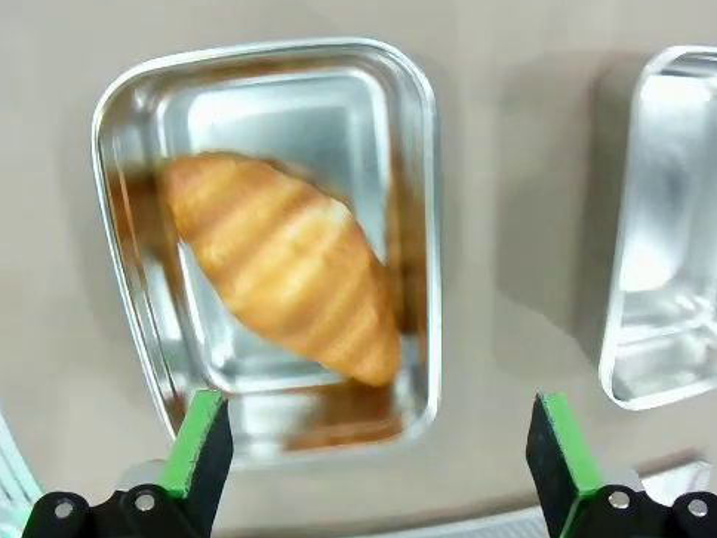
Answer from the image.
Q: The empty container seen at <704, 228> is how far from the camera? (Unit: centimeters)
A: About 27.9 centimeters.
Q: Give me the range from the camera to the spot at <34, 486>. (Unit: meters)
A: About 0.492 meters.
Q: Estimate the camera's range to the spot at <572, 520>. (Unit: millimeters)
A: About 94 millimeters.
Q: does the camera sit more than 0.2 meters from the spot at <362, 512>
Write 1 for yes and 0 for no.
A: 1
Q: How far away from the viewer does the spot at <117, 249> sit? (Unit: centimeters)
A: About 19.6 centimeters.
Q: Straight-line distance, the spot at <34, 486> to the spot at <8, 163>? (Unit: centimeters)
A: About 43.6 centimeters.
